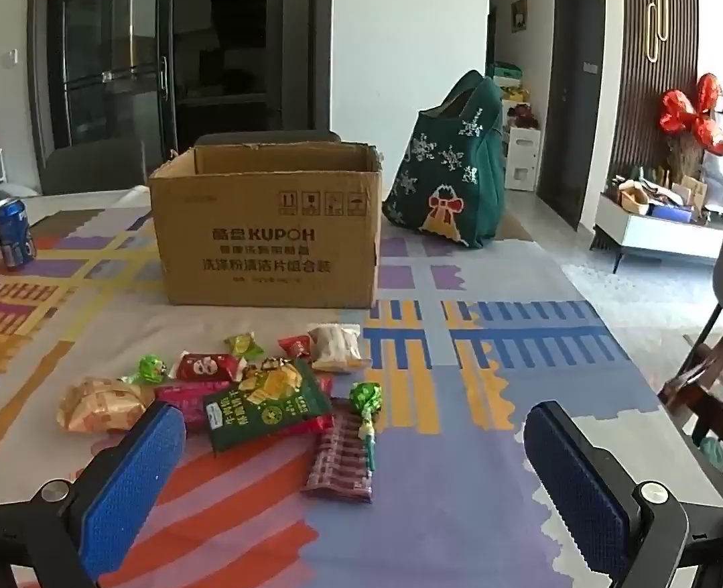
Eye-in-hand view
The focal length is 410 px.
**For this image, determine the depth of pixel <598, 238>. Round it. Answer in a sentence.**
The camera sees pixel <598, 238> at a depth of 2.38 m.

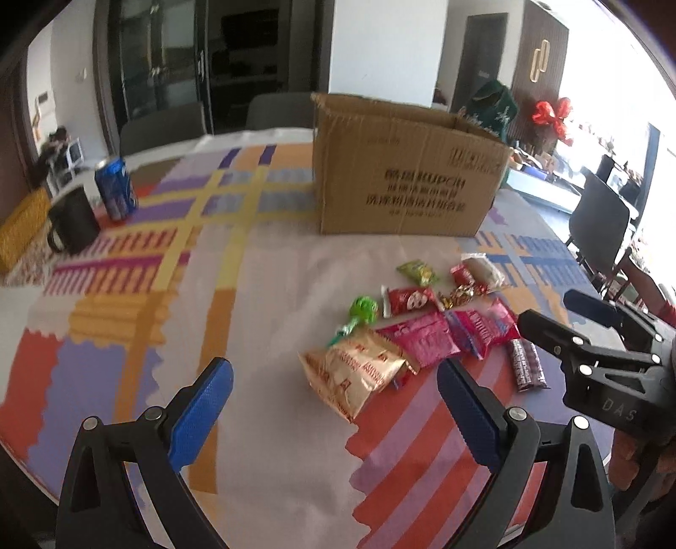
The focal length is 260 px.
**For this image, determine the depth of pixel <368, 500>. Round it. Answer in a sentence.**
The camera sees pixel <368, 500> at a depth of 0.14 m.

